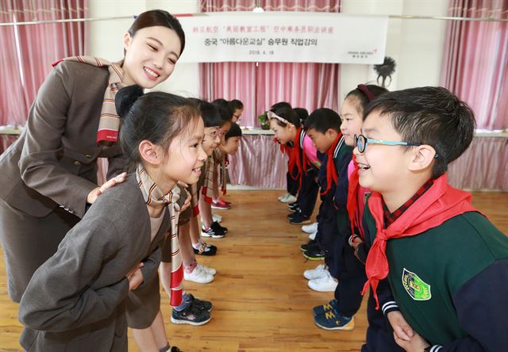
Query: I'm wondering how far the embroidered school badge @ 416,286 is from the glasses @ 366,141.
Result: ~32.5 centimetres
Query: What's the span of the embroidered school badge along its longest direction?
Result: Approximately 8.0 centimetres.
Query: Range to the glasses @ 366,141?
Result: That's 97.9 centimetres.
